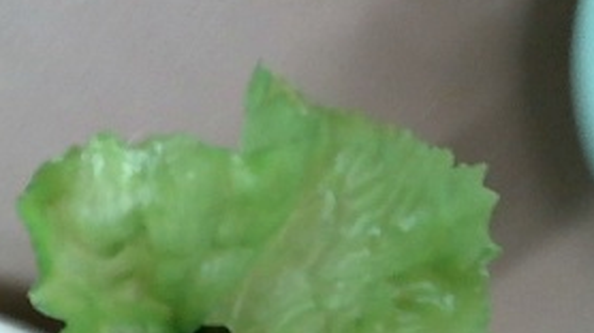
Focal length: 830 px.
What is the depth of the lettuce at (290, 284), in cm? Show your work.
True span ~ 8.7 cm
Edges: (36, 305), (486, 269)
Apparent span = sqrt((486 - 36)**2 + (305 - 269)**2) = 451 px
Depth = focal length * true span / apparent span = 830 * 8.7 / 451 = 16.0 cm
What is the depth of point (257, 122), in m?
0.160
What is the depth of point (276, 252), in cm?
15.3
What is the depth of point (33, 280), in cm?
33.9
